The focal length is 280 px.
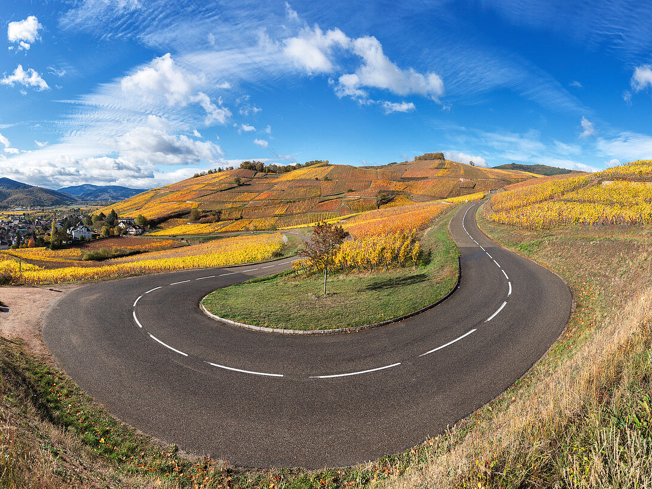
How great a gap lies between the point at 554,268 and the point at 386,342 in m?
14.8

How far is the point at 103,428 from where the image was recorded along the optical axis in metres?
7.05

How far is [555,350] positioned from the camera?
9273mm

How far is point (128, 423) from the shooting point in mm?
7264

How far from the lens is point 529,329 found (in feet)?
35.8

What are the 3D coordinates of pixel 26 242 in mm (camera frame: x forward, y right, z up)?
(78283, -85709, 520)

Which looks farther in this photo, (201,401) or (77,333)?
(77,333)

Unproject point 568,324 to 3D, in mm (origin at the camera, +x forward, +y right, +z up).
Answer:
(11073, 9689, -3197)

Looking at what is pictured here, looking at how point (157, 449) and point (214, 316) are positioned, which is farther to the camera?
point (214, 316)

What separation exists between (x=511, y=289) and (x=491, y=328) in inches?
211

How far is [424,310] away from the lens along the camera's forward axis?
1329cm

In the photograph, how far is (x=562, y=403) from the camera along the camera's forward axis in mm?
5013

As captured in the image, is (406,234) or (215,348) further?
(406,234)

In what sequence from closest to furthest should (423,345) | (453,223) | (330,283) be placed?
(423,345) → (330,283) → (453,223)

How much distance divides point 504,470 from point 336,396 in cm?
451

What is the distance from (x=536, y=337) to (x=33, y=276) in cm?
3840

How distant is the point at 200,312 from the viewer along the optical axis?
49.7 feet

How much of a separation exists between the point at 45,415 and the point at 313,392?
700 cm

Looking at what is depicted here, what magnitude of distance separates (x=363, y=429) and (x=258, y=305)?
32.8 ft

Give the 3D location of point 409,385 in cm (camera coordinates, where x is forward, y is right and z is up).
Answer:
(816, 247, -418)

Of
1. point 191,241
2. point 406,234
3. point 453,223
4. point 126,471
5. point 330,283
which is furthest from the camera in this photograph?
point 191,241

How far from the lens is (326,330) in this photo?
11.8 meters

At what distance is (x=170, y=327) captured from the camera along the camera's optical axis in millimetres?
13174
